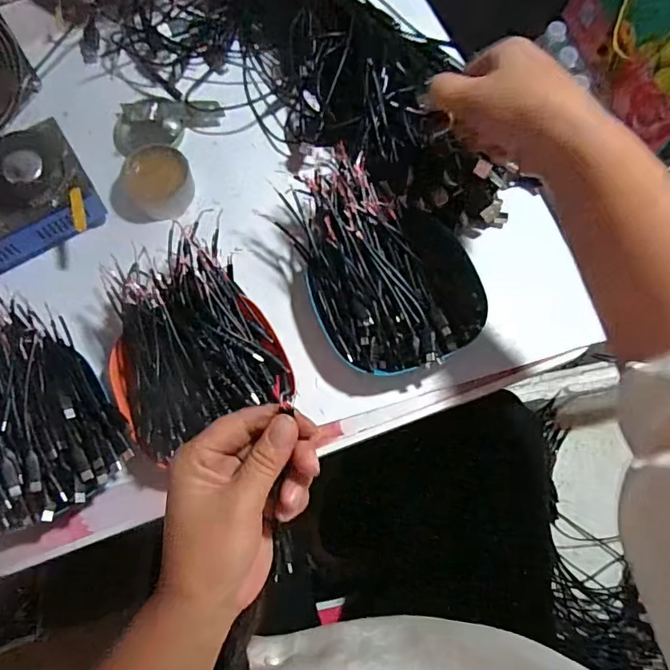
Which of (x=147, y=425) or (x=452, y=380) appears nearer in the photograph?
(x=147, y=425)

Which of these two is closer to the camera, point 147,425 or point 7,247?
point 147,425

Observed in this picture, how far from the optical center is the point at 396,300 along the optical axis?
0.421 m

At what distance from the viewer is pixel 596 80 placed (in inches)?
36.50

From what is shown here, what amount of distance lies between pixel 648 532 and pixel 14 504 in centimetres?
41.2

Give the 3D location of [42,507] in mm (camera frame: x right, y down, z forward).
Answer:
(-218, 128, 345)

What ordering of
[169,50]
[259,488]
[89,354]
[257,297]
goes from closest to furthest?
1. [259,488]
2. [89,354]
3. [257,297]
4. [169,50]

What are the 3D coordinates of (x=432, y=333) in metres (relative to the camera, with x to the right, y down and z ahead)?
(0.075, 0.001, 0.409)

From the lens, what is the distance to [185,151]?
50.7cm

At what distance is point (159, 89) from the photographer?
1.756ft

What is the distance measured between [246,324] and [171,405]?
0.091m

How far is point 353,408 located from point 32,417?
10.03 inches

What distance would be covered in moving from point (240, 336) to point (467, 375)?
198 millimetres

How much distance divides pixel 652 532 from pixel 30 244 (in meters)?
0.510

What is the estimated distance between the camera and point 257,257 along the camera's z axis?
18.46 inches

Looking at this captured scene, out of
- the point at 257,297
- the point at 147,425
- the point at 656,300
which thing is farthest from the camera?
the point at 257,297

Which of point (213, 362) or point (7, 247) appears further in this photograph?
point (7, 247)

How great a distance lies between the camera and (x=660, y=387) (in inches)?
11.14

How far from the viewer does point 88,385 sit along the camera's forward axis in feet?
1.263

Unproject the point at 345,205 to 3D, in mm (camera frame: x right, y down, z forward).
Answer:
(6, -103, 427)

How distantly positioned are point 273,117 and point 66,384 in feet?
1.097

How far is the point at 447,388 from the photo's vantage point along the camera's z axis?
0.437 metres

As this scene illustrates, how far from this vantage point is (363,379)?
0.440 m
